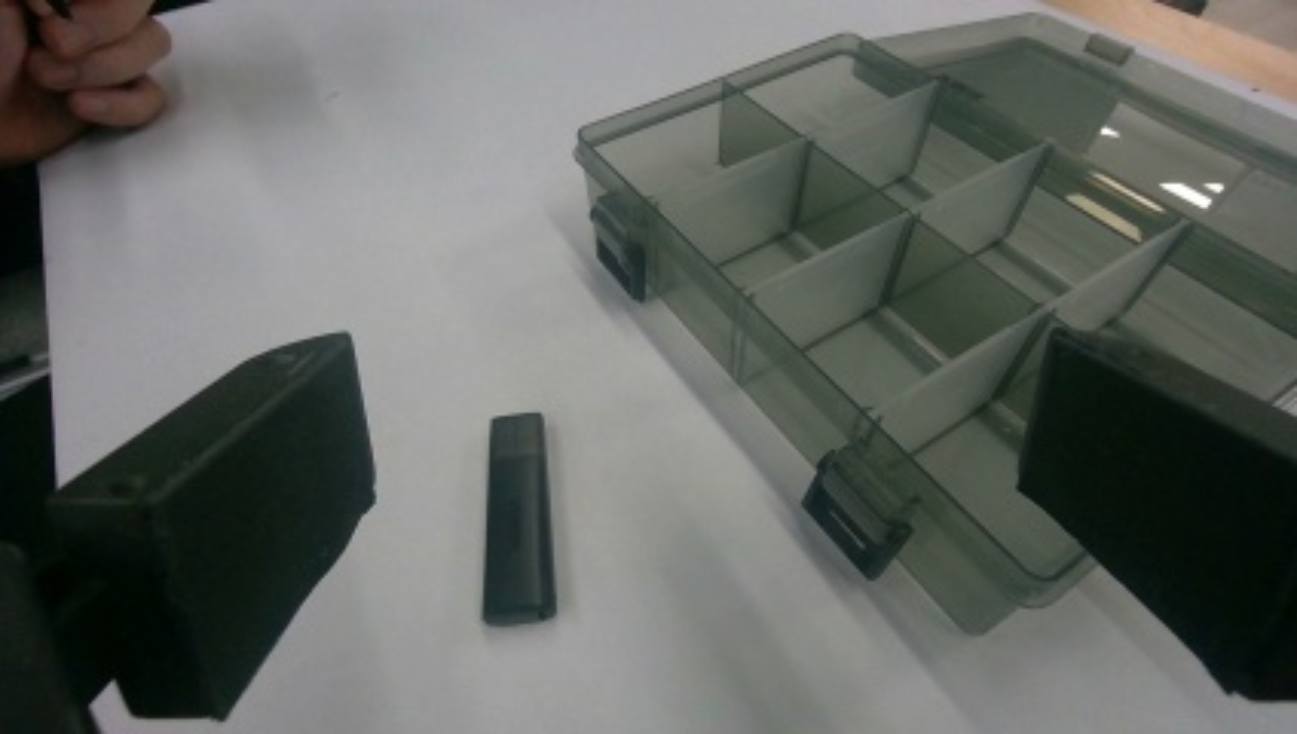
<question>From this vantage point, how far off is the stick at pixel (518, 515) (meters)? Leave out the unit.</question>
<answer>0.179</answer>
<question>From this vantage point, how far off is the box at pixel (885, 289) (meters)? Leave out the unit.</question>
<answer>0.222</answer>
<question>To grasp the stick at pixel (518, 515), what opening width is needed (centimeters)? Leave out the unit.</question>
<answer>1.6</answer>
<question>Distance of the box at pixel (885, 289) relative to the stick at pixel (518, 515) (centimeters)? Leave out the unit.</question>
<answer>13.9</answer>
